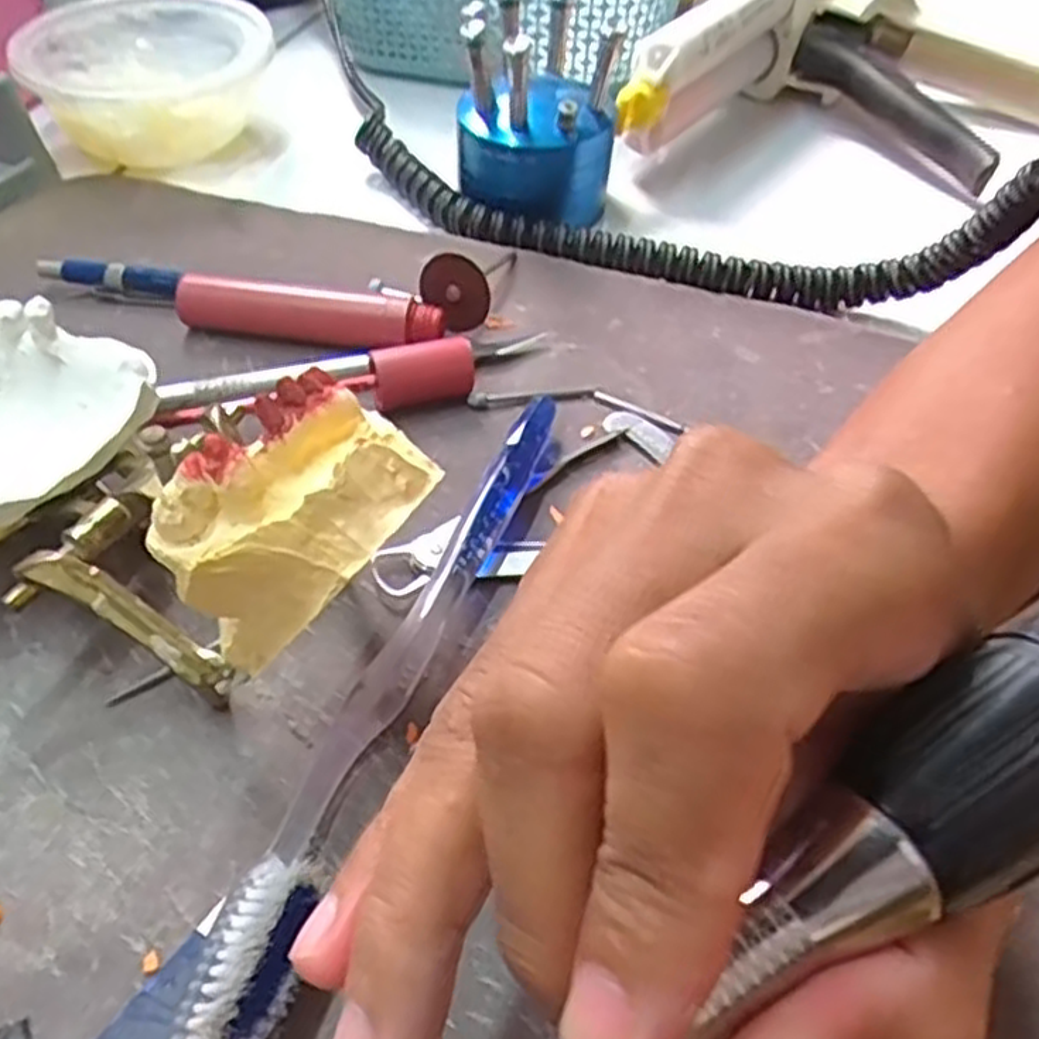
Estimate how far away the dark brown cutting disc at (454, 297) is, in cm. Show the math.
Opposite edges: (454, 252), (454, 334)
True span ≈ 2.6 cm
Span in the image = 334 − 252 = 82 px
Focal length ≈ 930 px
Distance = focal length × true span / span in the image = 930 × 2.6 / 82 = 29.5 cm
